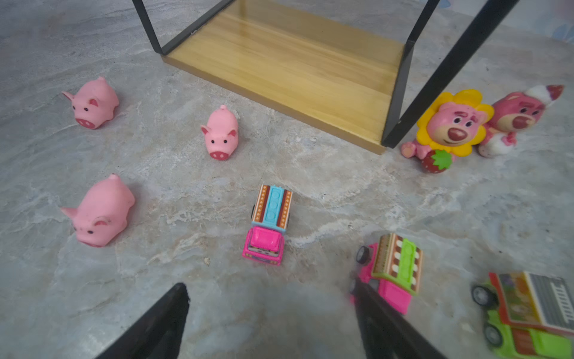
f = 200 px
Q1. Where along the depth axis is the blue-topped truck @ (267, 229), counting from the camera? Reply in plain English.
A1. By my estimate, the blue-topped truck @ (267, 229) is 140 millimeters from the camera.

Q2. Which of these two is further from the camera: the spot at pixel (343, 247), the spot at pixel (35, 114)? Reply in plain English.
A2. Comparing the spot at pixel (35, 114) and the spot at pixel (343, 247), the more distant object is the spot at pixel (35, 114).

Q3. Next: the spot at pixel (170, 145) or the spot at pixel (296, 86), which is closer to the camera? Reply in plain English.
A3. Between the spot at pixel (170, 145) and the spot at pixel (296, 86), the one that comes first in depth is the spot at pixel (170, 145).

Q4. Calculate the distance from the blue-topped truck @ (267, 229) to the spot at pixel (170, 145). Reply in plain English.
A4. distance from the blue-topped truck @ (267, 229) to the spot at pixel (170, 145) is roughly 135 millimeters

